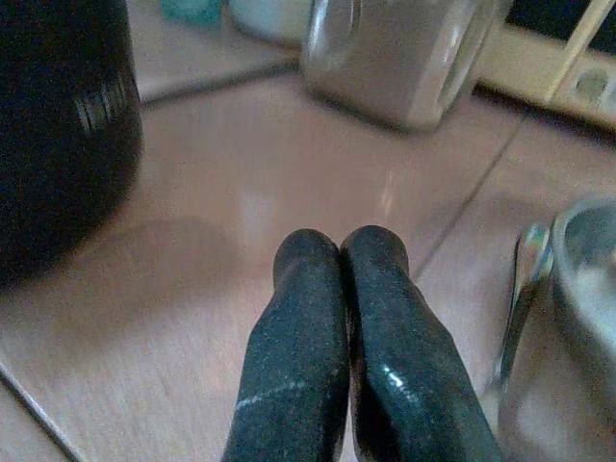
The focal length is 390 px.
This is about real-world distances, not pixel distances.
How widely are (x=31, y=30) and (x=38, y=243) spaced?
6.4 cm

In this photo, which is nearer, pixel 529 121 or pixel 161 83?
pixel 161 83

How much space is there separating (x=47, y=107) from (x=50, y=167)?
0.059 ft

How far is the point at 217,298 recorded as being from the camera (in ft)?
0.468

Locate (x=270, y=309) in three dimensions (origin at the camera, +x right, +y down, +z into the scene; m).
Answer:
(-0.007, 0.014, 0.069)

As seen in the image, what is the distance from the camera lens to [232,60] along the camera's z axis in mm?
324

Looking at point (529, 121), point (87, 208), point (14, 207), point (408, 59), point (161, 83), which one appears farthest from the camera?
point (529, 121)

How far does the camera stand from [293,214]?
0.187 metres

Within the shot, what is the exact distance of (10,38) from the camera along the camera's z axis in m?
0.090

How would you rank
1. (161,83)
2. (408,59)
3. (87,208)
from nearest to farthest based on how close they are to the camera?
1. (87,208)
2. (408,59)
3. (161,83)

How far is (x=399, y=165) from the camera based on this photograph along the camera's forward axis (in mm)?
239

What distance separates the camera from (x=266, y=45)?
0.371 m

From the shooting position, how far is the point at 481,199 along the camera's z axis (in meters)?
0.225

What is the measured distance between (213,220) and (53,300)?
68 millimetres

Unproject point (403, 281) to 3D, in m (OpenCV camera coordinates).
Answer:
(0.017, 0.009, 0.073)

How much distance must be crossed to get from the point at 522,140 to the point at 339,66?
15.7cm

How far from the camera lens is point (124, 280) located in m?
0.142

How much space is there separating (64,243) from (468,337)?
0.497 ft

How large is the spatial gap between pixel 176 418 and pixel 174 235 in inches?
3.02

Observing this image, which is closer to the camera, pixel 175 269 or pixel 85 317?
pixel 85 317

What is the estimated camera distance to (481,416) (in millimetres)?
56

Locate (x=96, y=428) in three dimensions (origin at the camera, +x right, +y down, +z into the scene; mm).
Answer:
(-59, 54, 105)

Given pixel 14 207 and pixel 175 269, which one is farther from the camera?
pixel 175 269
